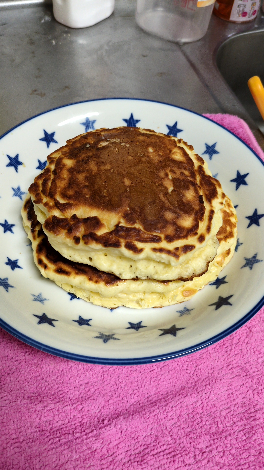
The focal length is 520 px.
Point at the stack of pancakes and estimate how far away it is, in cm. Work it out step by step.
Position in the image: (129, 219)
Edge pixels: (26, 200), (236, 238)
Span in pixels = √((236 − 26)² + (238 − 200)²) = 213 px
Physical span ≈ 14.4 cm
Distance = focal length × physical span ÷ span in pixels = 520 × 14.4 ÷ 213 = 35.2 cm
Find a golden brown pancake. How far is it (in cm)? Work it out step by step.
Position in the image: (114, 285)
Edge pixels: (38, 268), (219, 271)
Span in pixels = √((219 − 38)² + (271 − 268)²) = 181 px
Physical span ≈ 12.4 cm
Distance = focal length × physical span ÷ span in pixels = 520 × 12.4 ÷ 181 = 35.6 cm
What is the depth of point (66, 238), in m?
0.331
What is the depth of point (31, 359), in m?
0.356
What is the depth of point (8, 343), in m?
0.361
